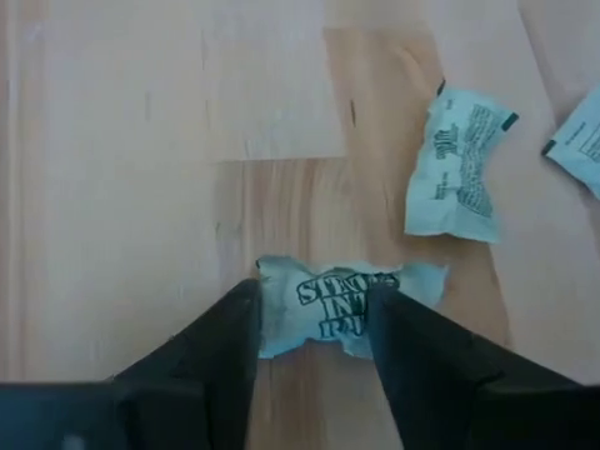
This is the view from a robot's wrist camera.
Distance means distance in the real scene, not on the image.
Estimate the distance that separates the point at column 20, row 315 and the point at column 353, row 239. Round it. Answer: Approximately 4in.
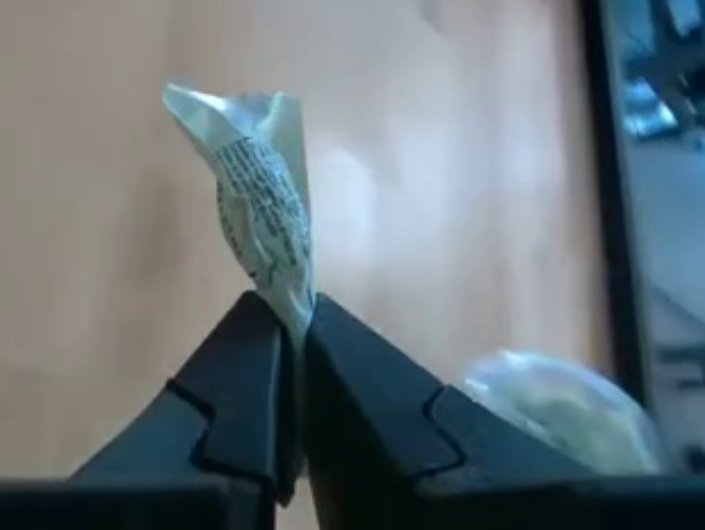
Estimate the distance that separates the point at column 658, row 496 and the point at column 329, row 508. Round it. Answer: Approximately 2in.
